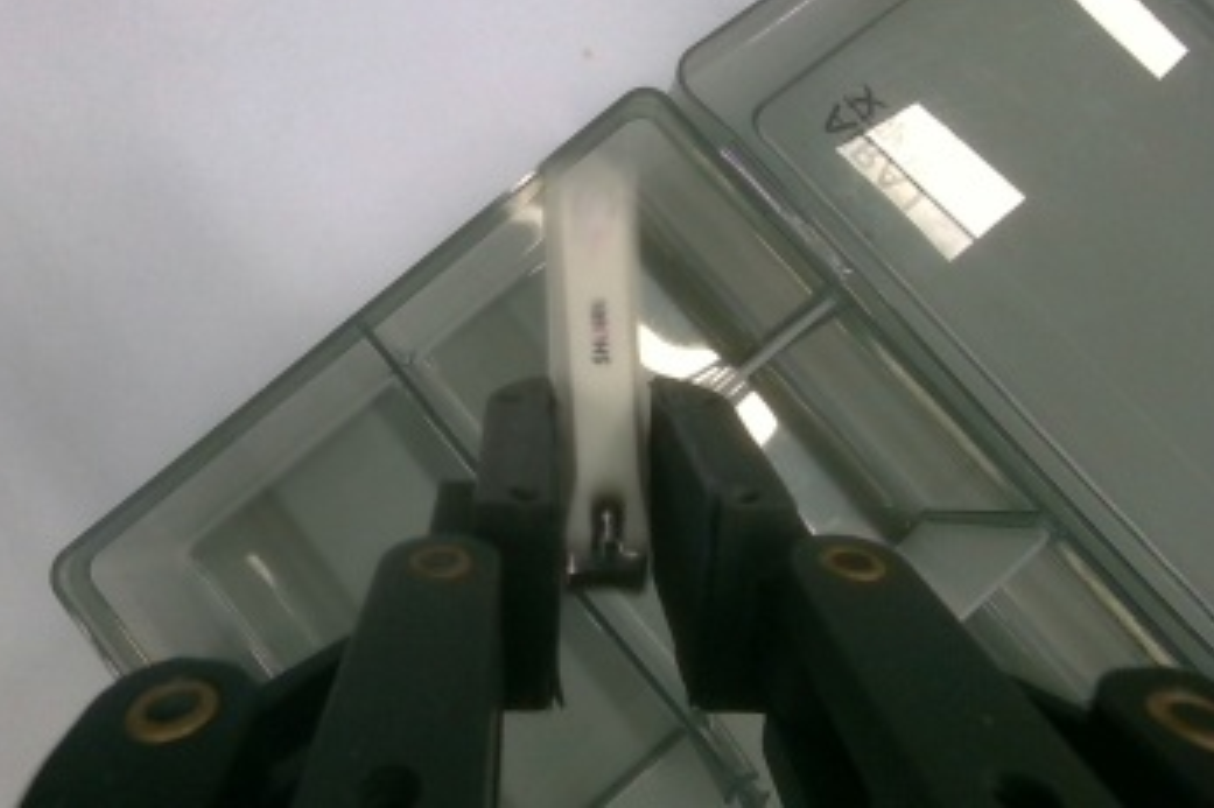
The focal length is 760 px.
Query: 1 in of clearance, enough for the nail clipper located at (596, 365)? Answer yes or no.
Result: Yes
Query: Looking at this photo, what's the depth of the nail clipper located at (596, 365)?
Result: I'd estimate 8.5 cm.
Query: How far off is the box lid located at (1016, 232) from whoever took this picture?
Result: Looks like 16.2 cm.
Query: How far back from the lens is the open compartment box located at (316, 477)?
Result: Approximately 16.3 cm.
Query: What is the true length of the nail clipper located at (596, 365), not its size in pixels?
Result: It's about 4.8 cm long.
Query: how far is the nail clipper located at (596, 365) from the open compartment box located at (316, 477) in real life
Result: About 9.7 cm, straight-line.
